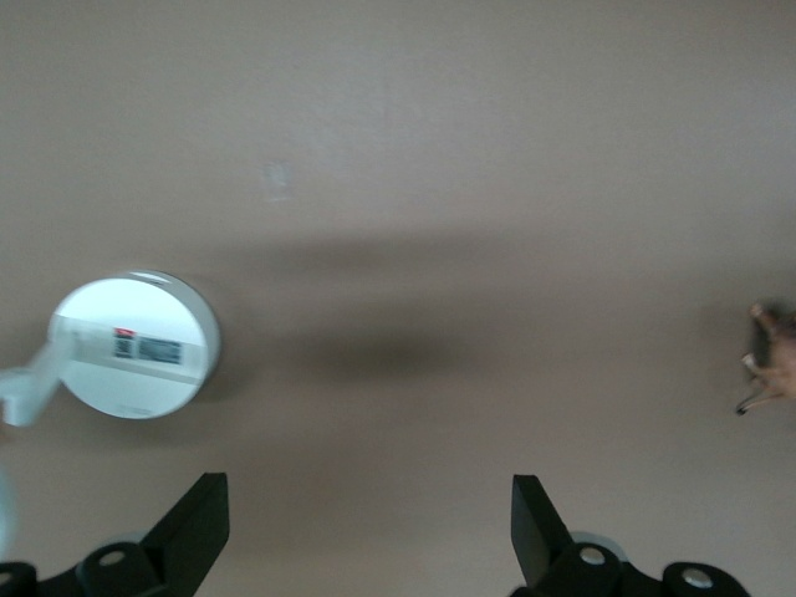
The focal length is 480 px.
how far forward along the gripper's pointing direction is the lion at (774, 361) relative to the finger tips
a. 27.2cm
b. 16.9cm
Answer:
a.
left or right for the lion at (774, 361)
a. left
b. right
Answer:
b.
